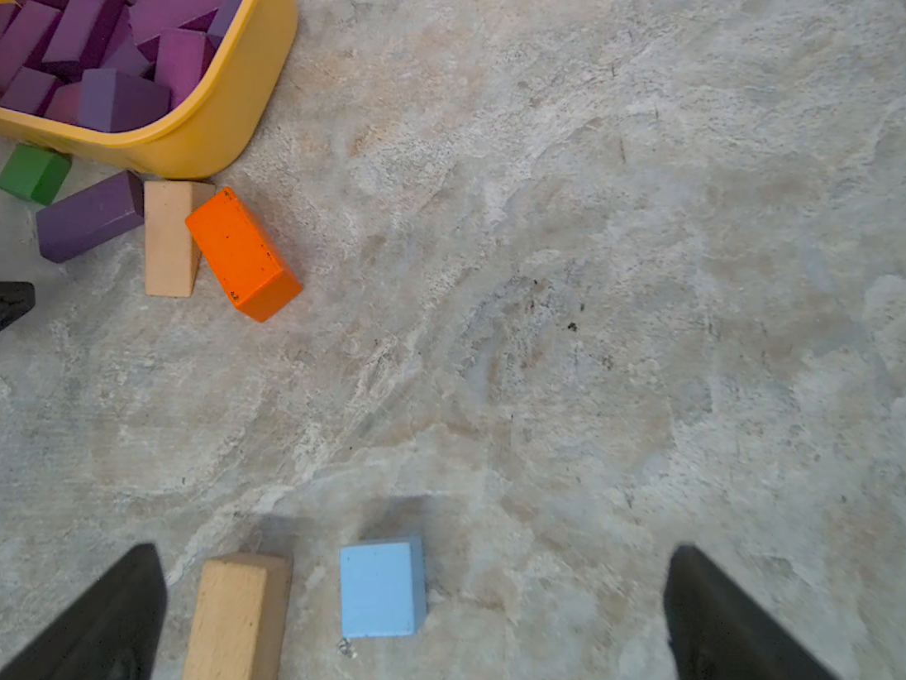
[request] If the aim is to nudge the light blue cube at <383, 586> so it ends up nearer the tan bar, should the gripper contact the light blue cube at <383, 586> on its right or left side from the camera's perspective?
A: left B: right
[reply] B
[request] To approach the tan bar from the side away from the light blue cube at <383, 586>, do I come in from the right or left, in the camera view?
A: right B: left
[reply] B
